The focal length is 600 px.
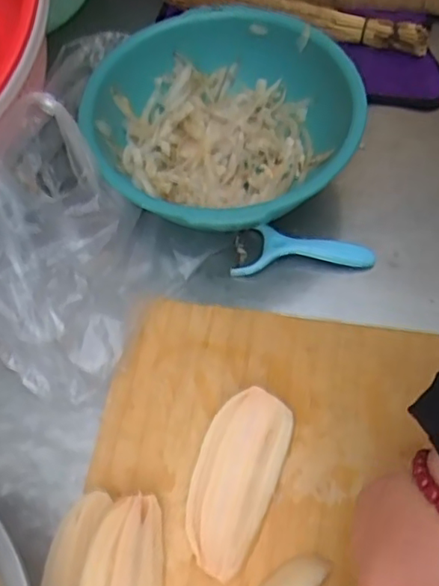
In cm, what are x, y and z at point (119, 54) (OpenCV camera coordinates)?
(-11.1, -26.6, 66.0)

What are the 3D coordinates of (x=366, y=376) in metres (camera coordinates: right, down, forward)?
(0.134, 0.076, 0.553)

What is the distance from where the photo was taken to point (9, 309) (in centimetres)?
52.2

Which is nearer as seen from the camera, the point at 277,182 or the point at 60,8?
the point at 277,182

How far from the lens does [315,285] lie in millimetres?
619

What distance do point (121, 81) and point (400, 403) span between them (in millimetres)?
453

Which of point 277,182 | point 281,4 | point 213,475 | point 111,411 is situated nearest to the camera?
point 213,475

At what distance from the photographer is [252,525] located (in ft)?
1.56

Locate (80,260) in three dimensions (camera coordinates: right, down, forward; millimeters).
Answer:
(-123, -29, 532)

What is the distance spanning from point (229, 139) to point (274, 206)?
0.18 m

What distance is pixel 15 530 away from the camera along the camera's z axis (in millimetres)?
536

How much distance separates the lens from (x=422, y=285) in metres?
0.60

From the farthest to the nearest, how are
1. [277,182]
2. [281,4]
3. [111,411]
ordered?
1. [281,4]
2. [277,182]
3. [111,411]

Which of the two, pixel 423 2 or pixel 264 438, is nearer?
pixel 264 438

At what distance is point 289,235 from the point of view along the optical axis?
0.62m

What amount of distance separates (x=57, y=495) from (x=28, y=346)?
13.5cm

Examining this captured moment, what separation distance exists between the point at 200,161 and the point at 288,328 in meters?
0.23

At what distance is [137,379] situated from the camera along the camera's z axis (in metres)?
0.56

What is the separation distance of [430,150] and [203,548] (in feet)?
1.63

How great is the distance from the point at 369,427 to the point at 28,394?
1.037ft

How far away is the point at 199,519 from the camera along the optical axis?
19.10 inches

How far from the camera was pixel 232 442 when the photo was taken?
0.51 metres

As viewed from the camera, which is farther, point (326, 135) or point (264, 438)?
point (326, 135)
